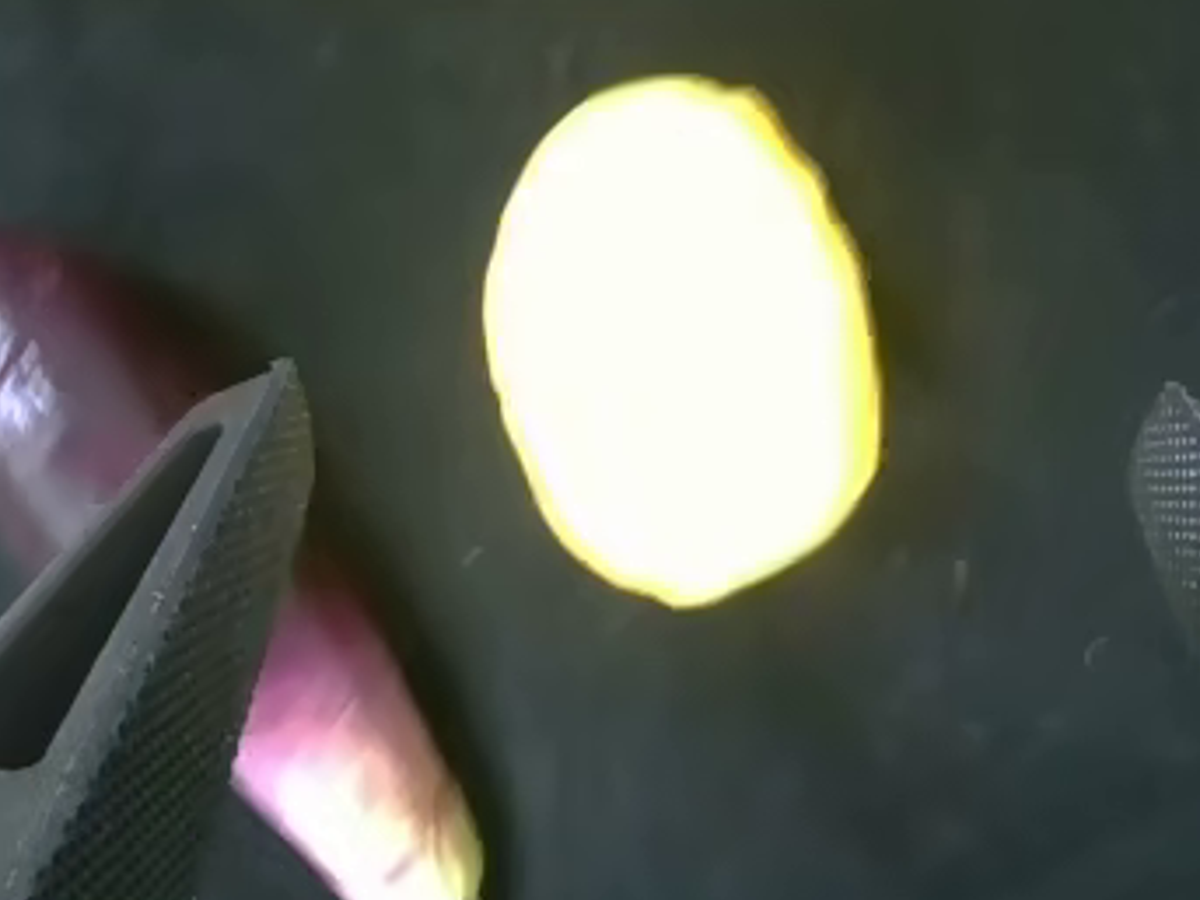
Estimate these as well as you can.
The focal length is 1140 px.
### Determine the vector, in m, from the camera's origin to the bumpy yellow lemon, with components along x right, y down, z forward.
(0.005, -0.023, 0.159)

